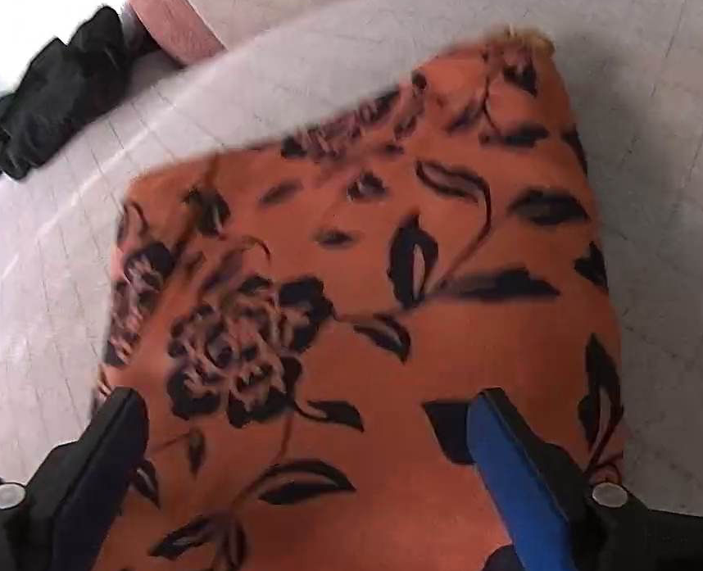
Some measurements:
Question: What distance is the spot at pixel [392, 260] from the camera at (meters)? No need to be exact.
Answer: Maybe 0.18m.

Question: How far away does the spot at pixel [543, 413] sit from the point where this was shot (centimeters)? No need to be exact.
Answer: 13cm.

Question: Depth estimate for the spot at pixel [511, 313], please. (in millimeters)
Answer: Estimated at 147mm.

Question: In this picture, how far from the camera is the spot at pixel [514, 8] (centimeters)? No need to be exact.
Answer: Estimated at 30cm.

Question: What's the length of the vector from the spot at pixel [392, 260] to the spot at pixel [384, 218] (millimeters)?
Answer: Close to 21mm.

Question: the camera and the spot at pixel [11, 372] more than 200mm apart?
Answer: Yes

